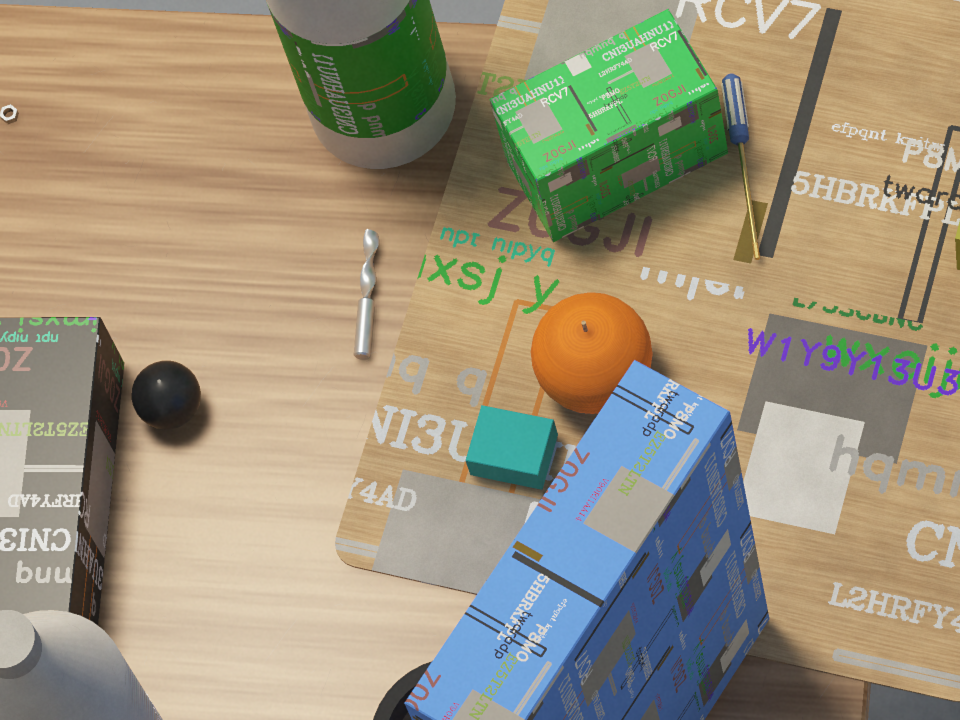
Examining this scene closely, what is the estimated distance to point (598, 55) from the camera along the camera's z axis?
228.6 cm

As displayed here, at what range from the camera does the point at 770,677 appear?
2.209m

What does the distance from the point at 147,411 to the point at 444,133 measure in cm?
24.9

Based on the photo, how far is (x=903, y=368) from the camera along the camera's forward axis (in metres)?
2.271

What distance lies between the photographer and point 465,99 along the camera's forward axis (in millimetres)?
2381

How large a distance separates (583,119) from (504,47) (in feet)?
0.447

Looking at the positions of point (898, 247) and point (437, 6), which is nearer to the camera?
point (898, 247)

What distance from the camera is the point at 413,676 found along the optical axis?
7.253 feet

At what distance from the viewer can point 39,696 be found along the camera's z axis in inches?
77.25

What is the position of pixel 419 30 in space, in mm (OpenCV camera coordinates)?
(-34, -186, 2267)

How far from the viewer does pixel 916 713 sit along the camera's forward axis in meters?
3.012

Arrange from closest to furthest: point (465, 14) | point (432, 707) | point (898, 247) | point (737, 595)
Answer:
point (432, 707) < point (737, 595) < point (898, 247) < point (465, 14)

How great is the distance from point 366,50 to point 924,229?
1.113ft

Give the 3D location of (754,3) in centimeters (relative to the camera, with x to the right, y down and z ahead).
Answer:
(16.3, -21.1, 237.9)

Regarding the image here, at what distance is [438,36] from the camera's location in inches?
91.18

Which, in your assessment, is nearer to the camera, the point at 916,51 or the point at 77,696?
the point at 77,696

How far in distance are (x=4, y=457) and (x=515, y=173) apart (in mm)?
343
